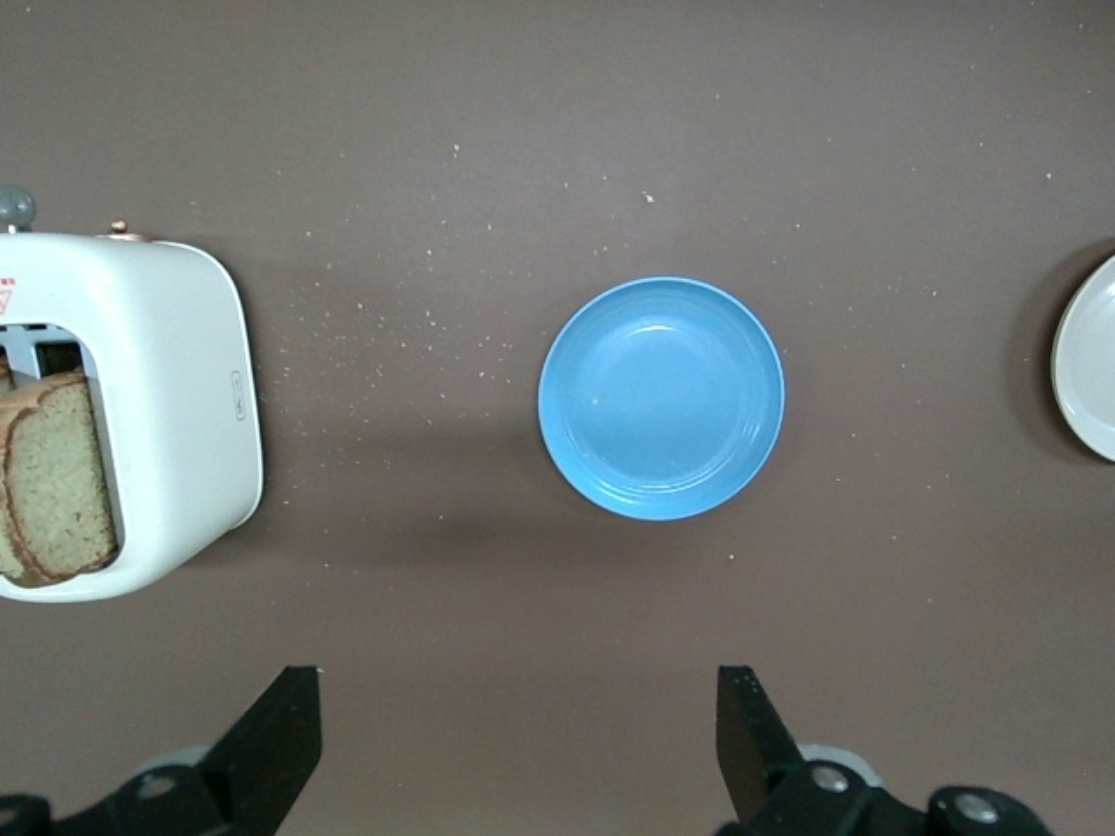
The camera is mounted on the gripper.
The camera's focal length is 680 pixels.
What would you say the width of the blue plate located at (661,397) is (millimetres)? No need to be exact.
Close to 197 mm.
